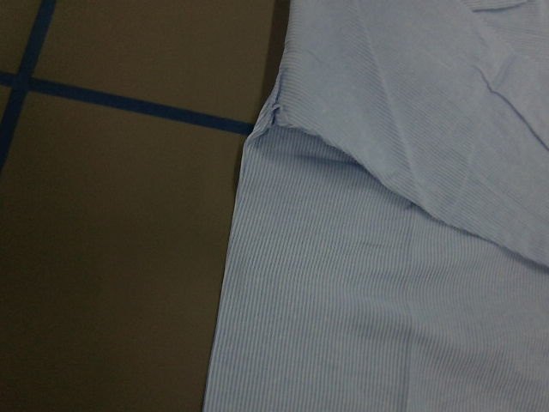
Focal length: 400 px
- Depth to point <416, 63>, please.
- 30.4 centimeters
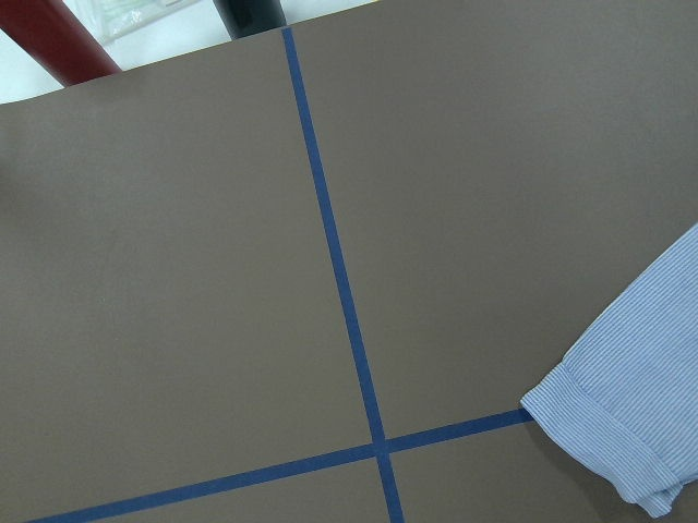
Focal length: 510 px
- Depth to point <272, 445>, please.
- 39.5 centimeters
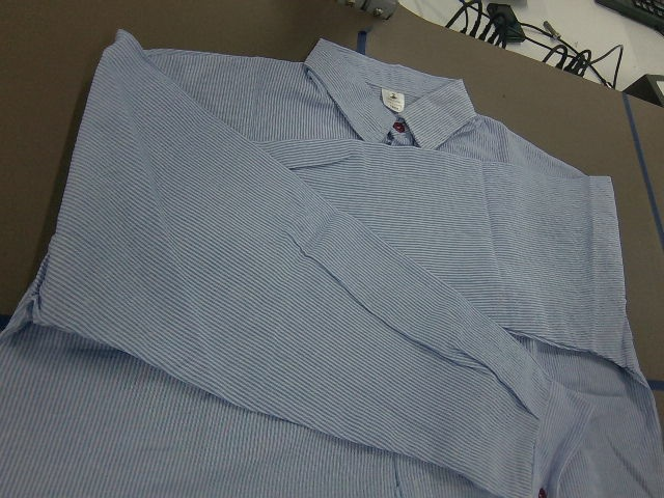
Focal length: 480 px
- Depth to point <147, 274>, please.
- 33.8 centimeters
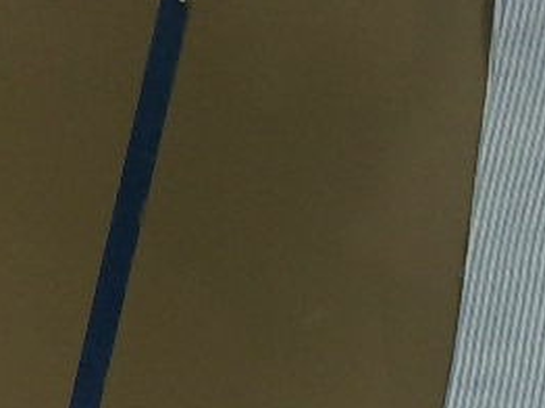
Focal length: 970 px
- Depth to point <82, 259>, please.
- 31.9 centimeters
